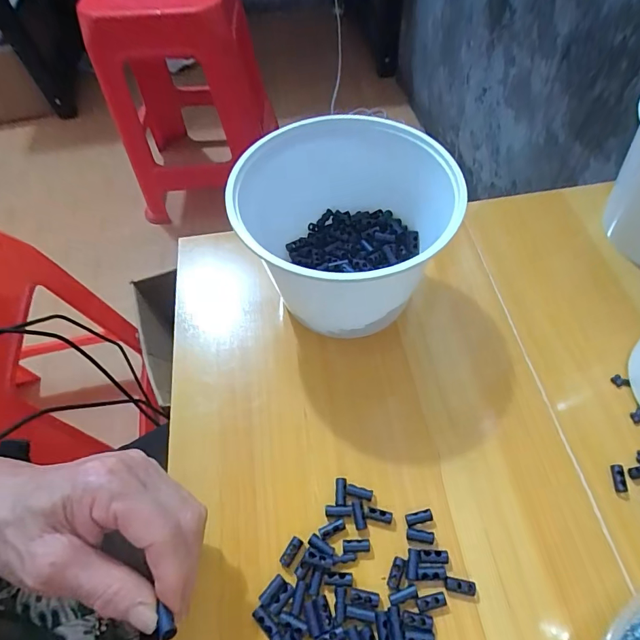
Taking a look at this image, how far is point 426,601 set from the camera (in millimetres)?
252

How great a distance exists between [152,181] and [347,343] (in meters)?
0.949

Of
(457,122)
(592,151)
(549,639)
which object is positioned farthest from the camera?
(457,122)

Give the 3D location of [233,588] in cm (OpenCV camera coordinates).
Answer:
(-5.5, 17.2, 26.5)

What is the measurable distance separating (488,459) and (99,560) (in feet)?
0.831

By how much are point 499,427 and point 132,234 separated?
3.983 ft

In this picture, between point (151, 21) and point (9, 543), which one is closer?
point (9, 543)

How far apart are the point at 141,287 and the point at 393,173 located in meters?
0.547

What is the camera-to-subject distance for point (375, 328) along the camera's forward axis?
35.7 centimetres

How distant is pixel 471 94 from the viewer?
1039mm

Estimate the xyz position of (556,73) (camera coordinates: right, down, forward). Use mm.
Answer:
(421, -435, 724)

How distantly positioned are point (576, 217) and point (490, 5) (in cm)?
69.4

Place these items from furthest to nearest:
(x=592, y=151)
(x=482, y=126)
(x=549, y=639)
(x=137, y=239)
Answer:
1. (x=137, y=239)
2. (x=482, y=126)
3. (x=592, y=151)
4. (x=549, y=639)

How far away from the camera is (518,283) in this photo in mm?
575

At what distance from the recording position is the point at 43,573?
0.633 feet

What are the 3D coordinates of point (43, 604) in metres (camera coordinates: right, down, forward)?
(-0.188, 0.194, 0.289)

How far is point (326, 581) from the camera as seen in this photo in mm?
261

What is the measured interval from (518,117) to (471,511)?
888 millimetres

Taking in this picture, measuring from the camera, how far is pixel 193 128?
131.6 cm

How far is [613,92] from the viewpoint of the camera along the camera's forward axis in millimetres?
596

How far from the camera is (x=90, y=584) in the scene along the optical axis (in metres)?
0.199

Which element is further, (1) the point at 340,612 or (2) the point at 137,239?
(2) the point at 137,239

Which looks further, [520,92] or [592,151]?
[520,92]
